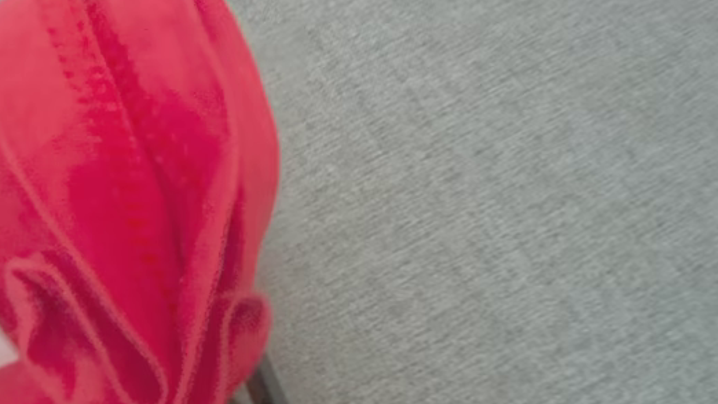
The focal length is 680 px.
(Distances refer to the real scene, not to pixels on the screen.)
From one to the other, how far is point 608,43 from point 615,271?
0.207 feet

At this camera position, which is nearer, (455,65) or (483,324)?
(483,324)

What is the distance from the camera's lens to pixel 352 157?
0.169 metres

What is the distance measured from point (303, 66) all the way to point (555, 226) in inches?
2.84

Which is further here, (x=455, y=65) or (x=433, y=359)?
(x=455, y=65)

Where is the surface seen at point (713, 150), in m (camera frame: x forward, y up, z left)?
(0.181, 0.011, -0.082)

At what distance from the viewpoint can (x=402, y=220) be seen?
0.532 ft

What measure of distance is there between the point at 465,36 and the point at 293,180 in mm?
61

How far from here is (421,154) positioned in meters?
0.171

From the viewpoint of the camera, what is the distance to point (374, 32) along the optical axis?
187mm

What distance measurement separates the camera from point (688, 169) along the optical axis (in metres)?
0.178

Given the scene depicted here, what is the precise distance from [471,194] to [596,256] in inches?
1.20

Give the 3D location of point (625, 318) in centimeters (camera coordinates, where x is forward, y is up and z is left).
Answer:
(15.8, -2.6, -5.7)

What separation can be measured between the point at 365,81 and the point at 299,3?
0.031 meters

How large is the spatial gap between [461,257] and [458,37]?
0.202 feet

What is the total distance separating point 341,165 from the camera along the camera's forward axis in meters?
0.167

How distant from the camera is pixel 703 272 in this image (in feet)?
0.544

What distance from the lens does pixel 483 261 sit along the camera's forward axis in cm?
16.0

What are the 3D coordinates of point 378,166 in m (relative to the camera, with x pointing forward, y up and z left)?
(0.168, 0.008, -0.004)

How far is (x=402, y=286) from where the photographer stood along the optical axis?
0.155m
